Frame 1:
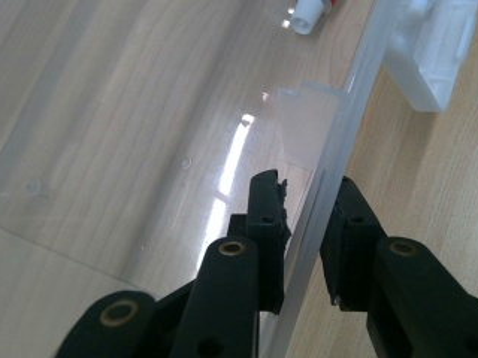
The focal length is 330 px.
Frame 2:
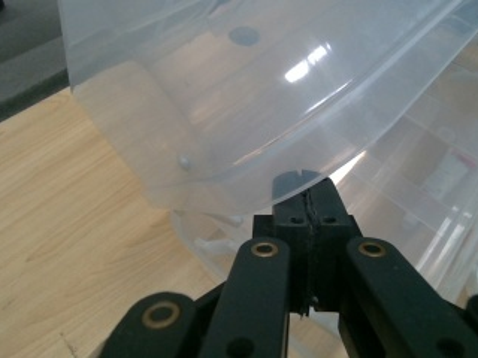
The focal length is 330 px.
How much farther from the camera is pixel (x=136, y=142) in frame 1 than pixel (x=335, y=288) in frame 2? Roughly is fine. 11 centimeters
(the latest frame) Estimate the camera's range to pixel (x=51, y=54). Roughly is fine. 136 centimeters
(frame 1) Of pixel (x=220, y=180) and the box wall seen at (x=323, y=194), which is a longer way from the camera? pixel (x=220, y=180)
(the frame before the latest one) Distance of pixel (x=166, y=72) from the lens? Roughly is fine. 20 centimeters
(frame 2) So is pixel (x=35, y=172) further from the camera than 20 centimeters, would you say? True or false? true
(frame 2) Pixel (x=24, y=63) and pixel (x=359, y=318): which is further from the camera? pixel (x=24, y=63)
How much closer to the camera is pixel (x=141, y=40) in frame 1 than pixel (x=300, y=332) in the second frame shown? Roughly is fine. 7 centimeters
